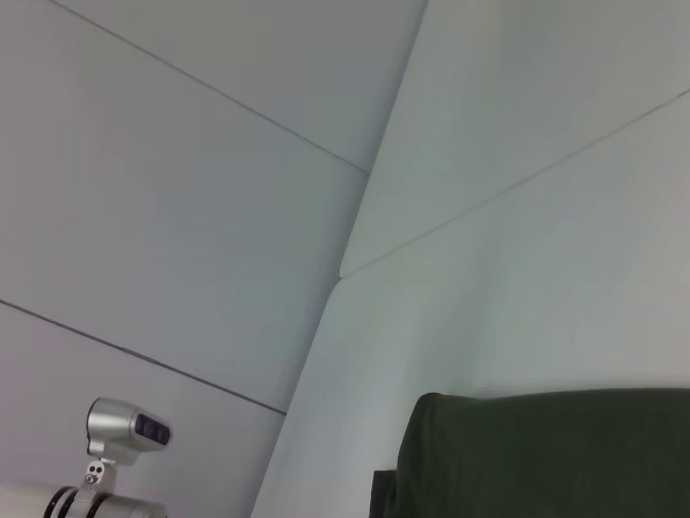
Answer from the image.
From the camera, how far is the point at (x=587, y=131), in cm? About 56.4 cm from the camera.
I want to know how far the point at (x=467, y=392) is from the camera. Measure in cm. Around 55.0 cm.
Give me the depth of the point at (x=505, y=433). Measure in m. The point at (x=505, y=433) sits about 0.468 m away.
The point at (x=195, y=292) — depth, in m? The depth is 0.952 m.
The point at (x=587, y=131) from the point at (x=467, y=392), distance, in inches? Best guess: 9.0 in.
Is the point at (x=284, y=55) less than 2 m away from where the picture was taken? Yes.
